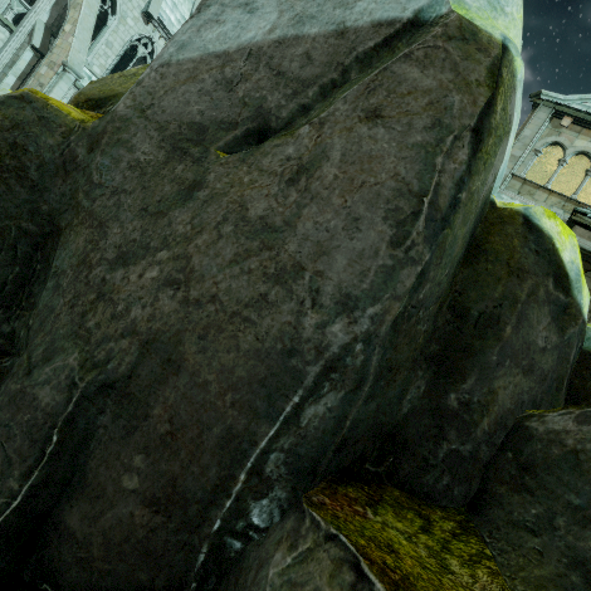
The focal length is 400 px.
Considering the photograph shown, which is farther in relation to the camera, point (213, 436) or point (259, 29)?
point (259, 29)

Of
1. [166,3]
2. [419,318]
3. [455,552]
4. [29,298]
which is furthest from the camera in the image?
[166,3]

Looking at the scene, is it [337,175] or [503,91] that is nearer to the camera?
[337,175]

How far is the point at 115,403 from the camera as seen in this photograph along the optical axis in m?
1.82

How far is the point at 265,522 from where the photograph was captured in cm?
167

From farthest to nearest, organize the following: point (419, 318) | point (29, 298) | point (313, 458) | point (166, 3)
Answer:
point (166, 3), point (29, 298), point (419, 318), point (313, 458)

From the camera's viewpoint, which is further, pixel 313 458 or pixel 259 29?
pixel 259 29

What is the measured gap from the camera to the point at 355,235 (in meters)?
1.71

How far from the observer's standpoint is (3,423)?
1864 mm

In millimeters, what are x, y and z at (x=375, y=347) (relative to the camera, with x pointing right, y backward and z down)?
(333, -1634, 218)

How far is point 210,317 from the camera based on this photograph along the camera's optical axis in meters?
1.76

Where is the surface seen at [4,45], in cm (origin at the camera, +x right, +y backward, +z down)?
(-1522, -2306, -1309)

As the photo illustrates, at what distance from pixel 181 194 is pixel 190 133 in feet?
1.39

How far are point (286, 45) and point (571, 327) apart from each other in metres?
2.25

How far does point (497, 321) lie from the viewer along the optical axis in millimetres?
2028

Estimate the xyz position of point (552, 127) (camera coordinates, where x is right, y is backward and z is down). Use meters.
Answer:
(9.84, -14.83, -6.40)

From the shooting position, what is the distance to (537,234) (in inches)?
88.8

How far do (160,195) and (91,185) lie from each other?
1.52 ft

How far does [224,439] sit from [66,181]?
5.76ft

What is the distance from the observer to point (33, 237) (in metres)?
2.42

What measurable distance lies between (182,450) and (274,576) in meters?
0.71

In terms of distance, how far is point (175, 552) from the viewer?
162 centimetres

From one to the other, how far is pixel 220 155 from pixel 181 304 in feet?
2.78
